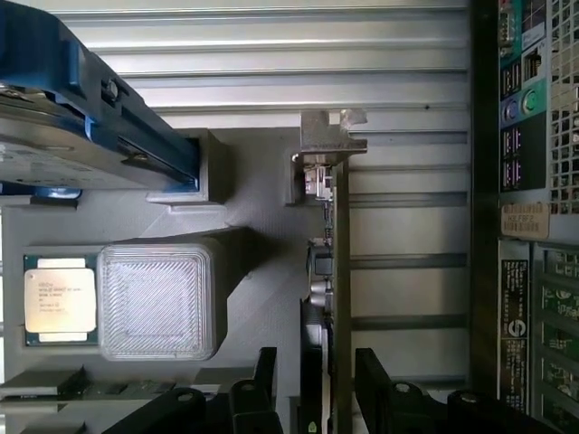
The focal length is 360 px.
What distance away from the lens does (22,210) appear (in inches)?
8.65

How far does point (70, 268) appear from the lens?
0.206 metres

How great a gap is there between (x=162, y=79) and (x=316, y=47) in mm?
99

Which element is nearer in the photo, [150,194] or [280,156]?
[150,194]

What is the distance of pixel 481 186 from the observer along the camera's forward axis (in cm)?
20.7

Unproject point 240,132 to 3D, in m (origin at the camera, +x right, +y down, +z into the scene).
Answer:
(-0.030, -0.055, 0.220)

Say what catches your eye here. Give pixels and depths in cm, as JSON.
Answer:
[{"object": "silver hard drive", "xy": [54, 127], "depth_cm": 9.0}, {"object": "square processor", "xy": [59, 301], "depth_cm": 20.6}, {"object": "gpu", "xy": [341, 262], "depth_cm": 14.8}, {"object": "matte grey plastic tray", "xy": [262, 200], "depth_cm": 22.0}]

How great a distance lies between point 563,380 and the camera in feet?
0.627

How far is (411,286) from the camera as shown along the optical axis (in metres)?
0.225

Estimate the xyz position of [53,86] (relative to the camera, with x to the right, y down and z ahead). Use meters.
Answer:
(-0.048, -0.028, 0.072)

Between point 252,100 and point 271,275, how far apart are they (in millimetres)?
110

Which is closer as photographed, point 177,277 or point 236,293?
point 177,277

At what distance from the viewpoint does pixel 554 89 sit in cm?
16.4

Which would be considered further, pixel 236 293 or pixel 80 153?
pixel 236 293

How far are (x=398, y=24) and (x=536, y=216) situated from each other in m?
0.141

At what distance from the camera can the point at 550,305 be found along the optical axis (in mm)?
197

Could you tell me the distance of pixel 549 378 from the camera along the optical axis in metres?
0.199
